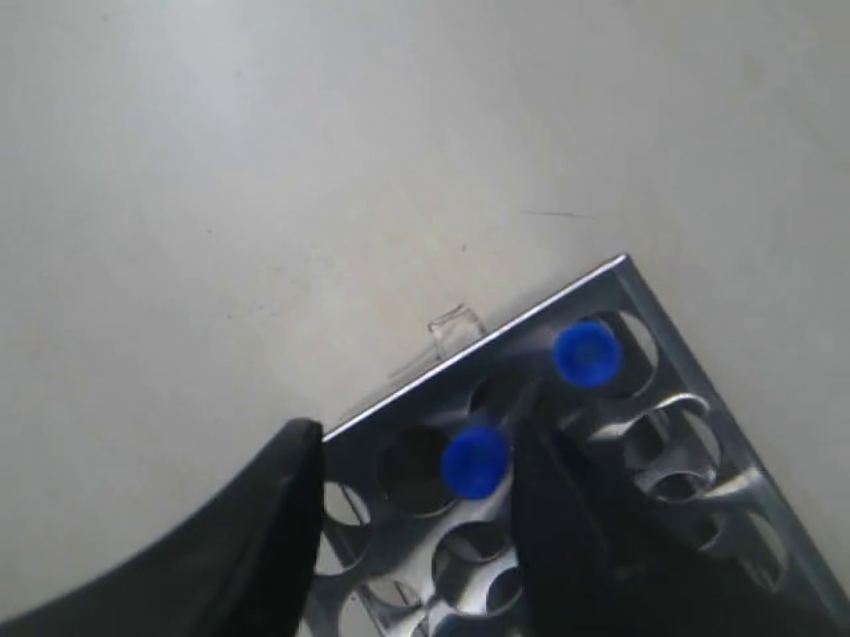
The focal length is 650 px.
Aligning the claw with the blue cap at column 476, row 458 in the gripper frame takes 1.0 centimetres to the right and 0.0 centimetres up.
